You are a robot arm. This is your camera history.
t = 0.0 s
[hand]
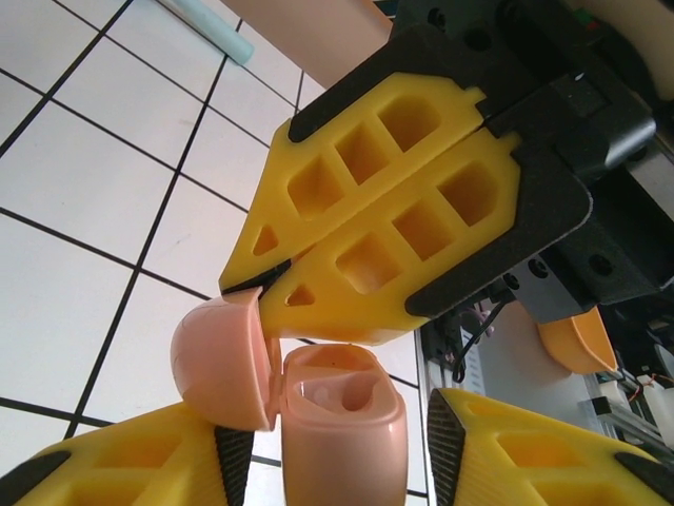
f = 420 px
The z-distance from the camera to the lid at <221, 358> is 6.1 centimetres.
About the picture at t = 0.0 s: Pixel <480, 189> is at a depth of 8.3 centimetres.
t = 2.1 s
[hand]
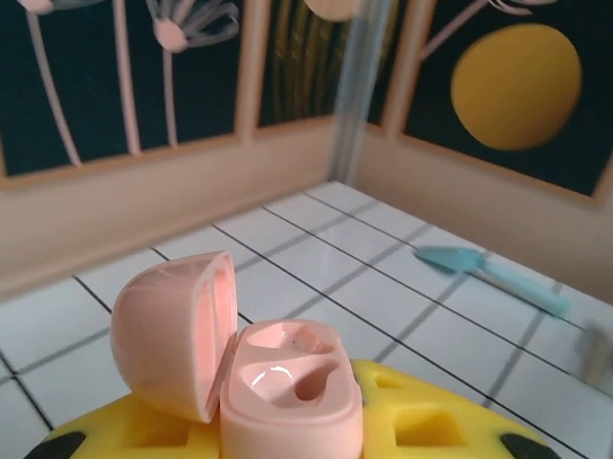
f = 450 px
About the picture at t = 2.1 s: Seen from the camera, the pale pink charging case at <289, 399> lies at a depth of 7.4 centimetres.
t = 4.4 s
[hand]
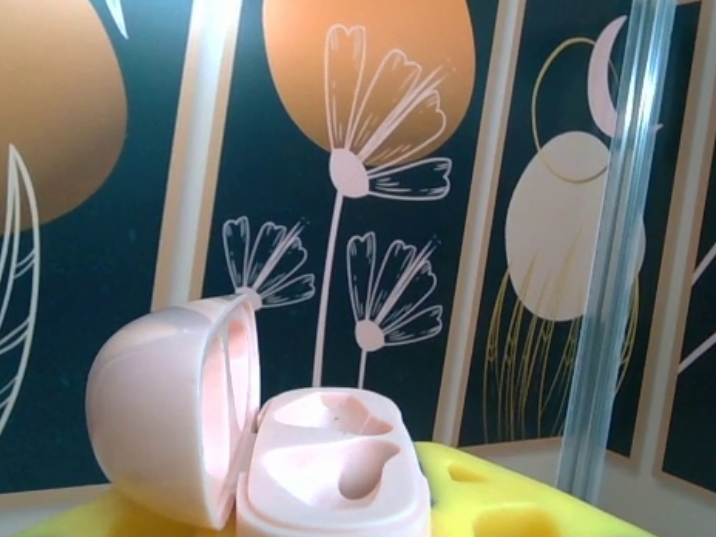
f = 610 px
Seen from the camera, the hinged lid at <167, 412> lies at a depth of 6.0 centimetres.
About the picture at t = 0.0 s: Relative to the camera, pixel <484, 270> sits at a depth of 7.7 centimetres.
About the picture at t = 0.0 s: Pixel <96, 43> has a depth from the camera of 34.6 centimetres.
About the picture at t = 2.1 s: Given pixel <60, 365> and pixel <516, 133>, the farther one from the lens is pixel <516, 133>.
